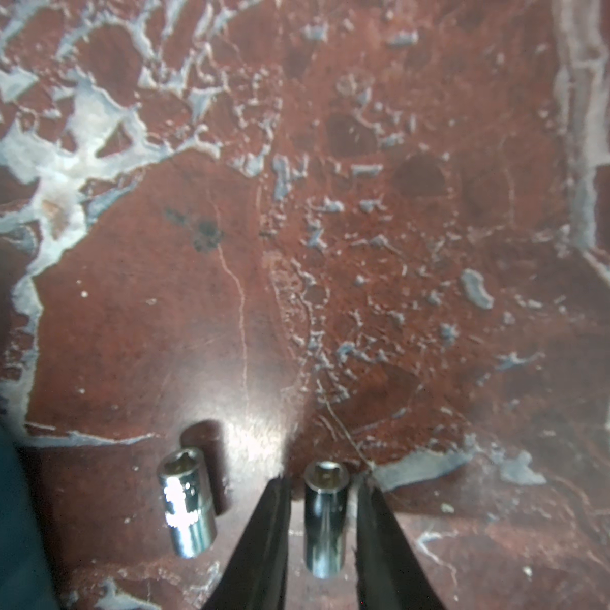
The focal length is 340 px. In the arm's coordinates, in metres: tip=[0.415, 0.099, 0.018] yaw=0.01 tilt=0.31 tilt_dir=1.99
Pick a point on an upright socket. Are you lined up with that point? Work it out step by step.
Upright socket: at (326, 522)
Spot straight below the gripper: (322, 495)
Offset right in the image ~ 0.002 m
Offset up in the image ~ -0.002 m
Image right, in the arm's axes = (cos(yaw), sin(yaw)) = (cos(0.01), sin(0.01)) = (1.000, 0.010)
Image up, in the arm's axes = (-sin(yaw), cos(yaw)) = (-0.010, 1.000)
Move = offset right * image right + offset up * image up = 0.002 * (1.000, 0.010) + (-0.002) * (-0.010, 1.000) = (0.002, -0.002) m
Goal = tip + move = (0.415, 0.099) + (0.002, -0.002) = (0.417, 0.097) m
Length of the move = sqrt(0.002**2 + (-0.002)**2) = 0.003 m
Lined up (within 0.02 m)? 0.003 < 0.02, so yes
